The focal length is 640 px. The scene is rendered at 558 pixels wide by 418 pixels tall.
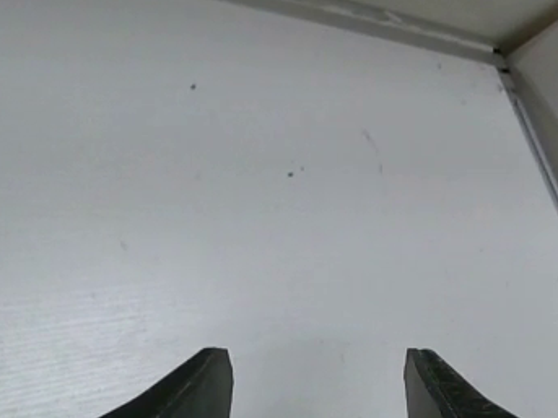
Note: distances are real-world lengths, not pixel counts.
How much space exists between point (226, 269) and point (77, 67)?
0.523ft

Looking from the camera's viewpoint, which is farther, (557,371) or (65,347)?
(557,371)

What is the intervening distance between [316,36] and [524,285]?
30.3cm

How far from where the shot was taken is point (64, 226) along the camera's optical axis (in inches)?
14.71

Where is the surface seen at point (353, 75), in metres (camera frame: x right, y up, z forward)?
(0.069, 0.120, 0.595)

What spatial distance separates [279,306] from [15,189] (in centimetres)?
17.3

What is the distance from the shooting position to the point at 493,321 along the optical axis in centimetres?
54.2

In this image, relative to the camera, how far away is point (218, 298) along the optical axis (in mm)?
404

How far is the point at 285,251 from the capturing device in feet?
1.481

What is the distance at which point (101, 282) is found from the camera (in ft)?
1.210

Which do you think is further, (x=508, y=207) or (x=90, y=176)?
(x=508, y=207)

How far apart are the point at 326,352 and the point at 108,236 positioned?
160mm

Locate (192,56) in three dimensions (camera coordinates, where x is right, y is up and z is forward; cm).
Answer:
(-6.2, 11.1, 49.5)

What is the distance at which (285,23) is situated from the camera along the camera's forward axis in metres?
0.575

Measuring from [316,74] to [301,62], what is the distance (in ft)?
0.051

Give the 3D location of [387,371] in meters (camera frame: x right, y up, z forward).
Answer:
(0.079, -0.118, 0.449)

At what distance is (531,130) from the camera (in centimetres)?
74.2

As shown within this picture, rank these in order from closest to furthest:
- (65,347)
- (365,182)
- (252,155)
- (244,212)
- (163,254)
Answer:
(65,347), (163,254), (244,212), (252,155), (365,182)

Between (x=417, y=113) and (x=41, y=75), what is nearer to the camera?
(x=41, y=75)

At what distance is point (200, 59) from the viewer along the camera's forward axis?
0.497 meters

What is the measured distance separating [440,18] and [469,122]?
0.460 ft

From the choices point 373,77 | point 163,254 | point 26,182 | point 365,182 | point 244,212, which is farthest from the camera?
point 373,77

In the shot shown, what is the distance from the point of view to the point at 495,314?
548mm
